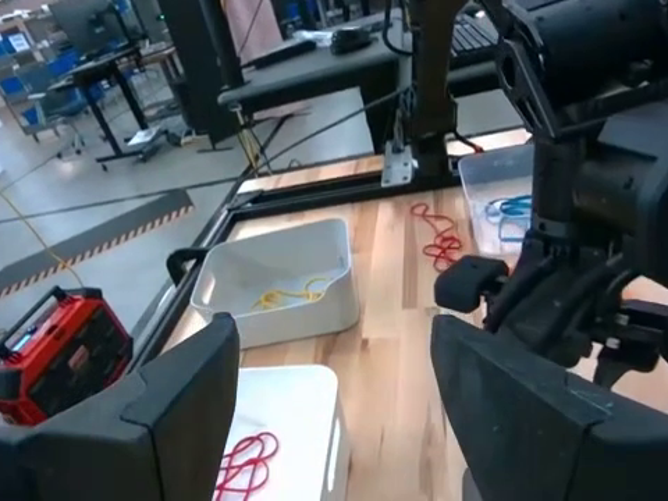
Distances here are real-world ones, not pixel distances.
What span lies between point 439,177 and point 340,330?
1.122ft

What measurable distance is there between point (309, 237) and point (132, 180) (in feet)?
12.815

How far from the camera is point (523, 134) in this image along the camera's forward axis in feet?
2.662

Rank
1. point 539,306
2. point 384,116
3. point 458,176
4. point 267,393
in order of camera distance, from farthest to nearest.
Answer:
point 384,116
point 458,176
point 267,393
point 539,306

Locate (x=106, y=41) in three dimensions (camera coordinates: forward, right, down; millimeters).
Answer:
(3971, -2093, -1927)

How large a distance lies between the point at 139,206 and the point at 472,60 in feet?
9.839

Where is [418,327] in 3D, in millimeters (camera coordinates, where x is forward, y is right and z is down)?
(509, 92, 86)

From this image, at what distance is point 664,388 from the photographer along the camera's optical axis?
38.9cm

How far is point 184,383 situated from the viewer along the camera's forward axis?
0.225ft

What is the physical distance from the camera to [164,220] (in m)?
3.096

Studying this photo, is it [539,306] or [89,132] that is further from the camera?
[89,132]

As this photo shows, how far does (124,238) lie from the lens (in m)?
3.028

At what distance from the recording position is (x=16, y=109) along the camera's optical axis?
5.012 m

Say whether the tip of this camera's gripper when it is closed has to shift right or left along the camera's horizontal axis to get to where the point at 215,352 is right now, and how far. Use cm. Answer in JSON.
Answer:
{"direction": "left", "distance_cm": 2.3}

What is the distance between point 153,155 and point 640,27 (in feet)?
15.545

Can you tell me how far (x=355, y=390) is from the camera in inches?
18.13

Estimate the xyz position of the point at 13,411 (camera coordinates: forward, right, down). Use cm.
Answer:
(145.3, -111.0, 55.7)

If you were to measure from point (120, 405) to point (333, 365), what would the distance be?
44.7 cm

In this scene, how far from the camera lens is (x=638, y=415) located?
64 mm

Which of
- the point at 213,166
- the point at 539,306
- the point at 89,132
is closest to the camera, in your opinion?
the point at 539,306

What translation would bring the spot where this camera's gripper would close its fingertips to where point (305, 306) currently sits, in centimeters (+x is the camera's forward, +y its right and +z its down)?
(39.6, -3.4, 4.3)

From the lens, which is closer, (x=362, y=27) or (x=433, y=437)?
(x=433, y=437)

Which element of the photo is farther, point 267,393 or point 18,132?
point 18,132

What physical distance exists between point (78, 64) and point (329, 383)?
4.772 m

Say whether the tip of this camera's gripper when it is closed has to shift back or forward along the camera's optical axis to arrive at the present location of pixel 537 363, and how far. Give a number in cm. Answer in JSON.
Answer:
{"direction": "back", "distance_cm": 2.8}

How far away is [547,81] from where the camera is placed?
0.251 m

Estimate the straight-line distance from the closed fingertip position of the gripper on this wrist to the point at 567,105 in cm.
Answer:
21.4
